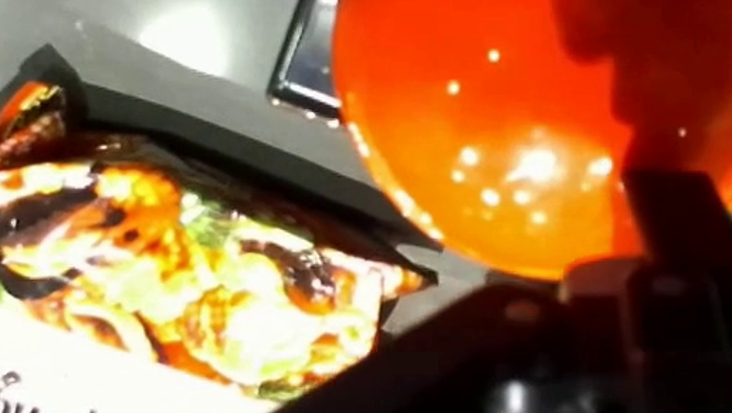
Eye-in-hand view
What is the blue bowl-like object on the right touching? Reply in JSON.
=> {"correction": "The bowl-like object on the right is orange, not blue.", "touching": "unclear from this view"}
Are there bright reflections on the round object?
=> Yes, several bright spots of light show on it.
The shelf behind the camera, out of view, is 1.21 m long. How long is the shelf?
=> 1.21 m
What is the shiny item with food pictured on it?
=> It looks like a food package, such as a bag, with a dark edge.
Of the two, the spot at <484, 50> and the spot at pixel <348, 398>, which one is farther back? Answer in JSON.
=> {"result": "spot at <484, 50>"}
